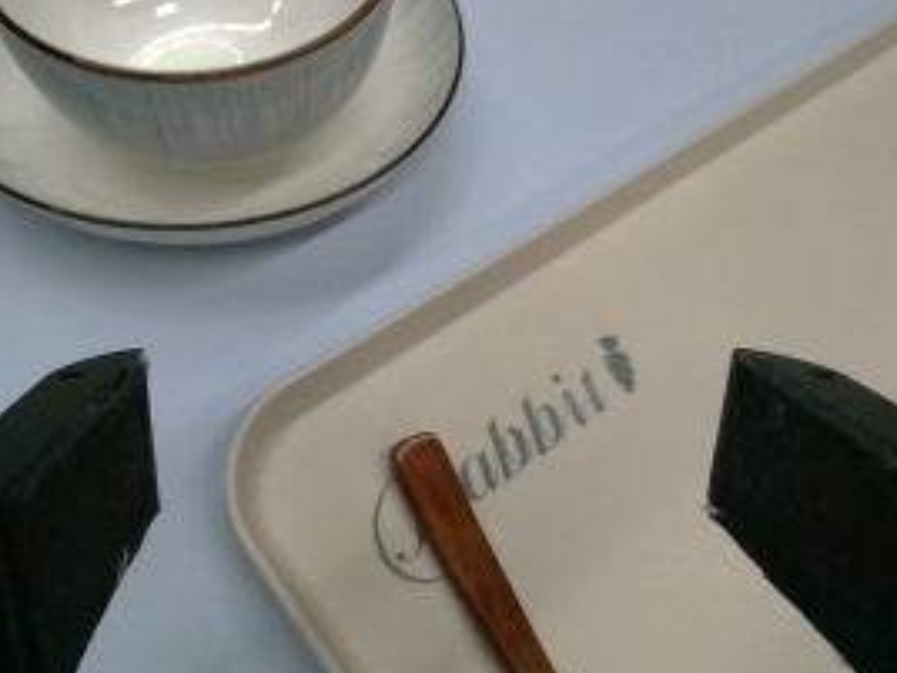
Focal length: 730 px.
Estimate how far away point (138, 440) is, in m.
0.096
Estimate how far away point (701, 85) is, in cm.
29.0
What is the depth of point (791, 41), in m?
0.308
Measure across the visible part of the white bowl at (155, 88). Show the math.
Physical size ≈ 8.7 cm
Edges: (28, 73), (363, 73)
Size in the image = 363 − 28 = 335 px
